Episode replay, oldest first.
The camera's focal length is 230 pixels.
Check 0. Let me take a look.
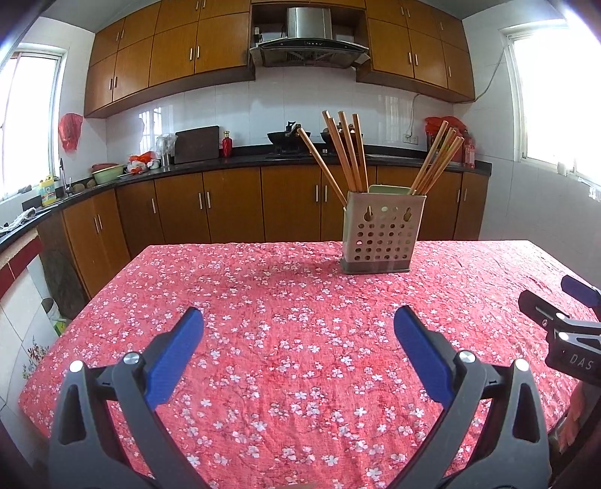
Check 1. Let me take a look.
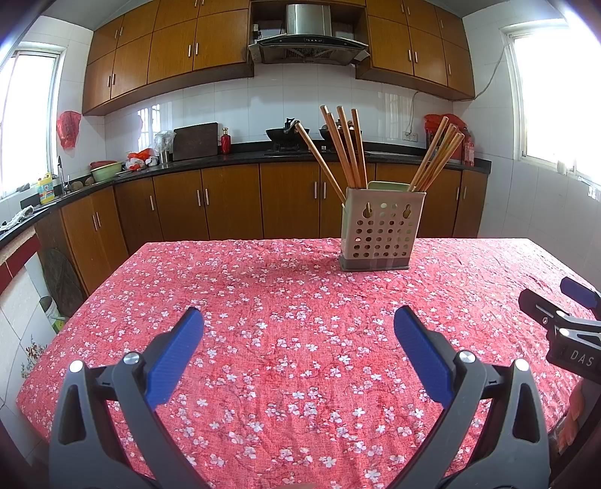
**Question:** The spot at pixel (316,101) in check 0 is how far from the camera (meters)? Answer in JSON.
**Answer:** {"value_m": 1.71}

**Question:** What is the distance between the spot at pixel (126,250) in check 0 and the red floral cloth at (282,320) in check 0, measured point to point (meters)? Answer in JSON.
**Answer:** {"value_m": 1.80}

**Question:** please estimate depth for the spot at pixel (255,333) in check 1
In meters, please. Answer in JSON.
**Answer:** {"value_m": 0.26}

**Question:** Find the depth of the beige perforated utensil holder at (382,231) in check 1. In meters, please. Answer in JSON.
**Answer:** {"value_m": 0.36}

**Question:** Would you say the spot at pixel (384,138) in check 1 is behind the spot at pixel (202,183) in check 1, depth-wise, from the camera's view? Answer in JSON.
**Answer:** {"value": true}

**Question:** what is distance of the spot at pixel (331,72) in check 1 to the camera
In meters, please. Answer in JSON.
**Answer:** {"value_m": 1.60}

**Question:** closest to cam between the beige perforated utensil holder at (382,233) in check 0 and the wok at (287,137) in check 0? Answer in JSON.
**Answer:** {"value": "beige perforated utensil holder"}

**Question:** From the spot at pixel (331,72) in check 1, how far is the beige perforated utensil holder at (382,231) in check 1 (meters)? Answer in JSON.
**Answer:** {"value_m": 1.95}

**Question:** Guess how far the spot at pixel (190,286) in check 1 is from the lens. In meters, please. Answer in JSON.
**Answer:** {"value_m": 0.35}

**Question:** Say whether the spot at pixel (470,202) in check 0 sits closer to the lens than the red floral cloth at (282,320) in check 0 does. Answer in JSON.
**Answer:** {"value": false}

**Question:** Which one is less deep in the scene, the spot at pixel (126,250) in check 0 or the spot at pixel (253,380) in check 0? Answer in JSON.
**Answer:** {"value": "spot at pixel (253,380) in check 0"}

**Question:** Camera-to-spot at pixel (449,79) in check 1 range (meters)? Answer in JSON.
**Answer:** {"value_m": 1.31}

